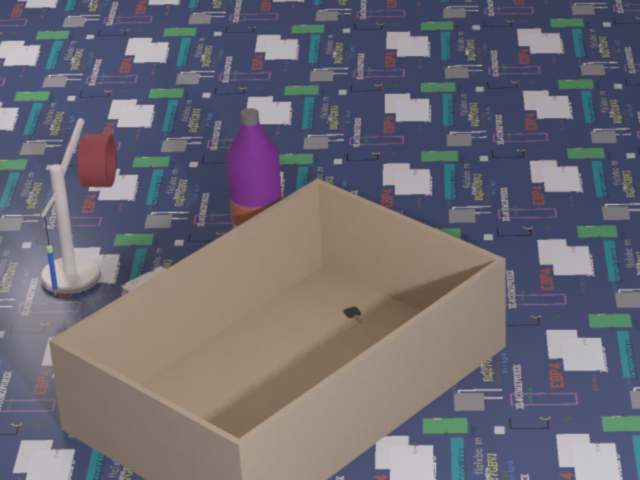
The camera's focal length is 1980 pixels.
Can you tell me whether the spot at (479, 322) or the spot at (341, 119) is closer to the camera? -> the spot at (479, 322)
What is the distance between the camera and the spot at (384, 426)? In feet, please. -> 9.8 feet
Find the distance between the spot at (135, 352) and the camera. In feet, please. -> 10.2 feet
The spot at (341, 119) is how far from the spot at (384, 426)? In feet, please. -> 3.3 feet
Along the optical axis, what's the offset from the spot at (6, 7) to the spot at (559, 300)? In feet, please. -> -3.5 feet
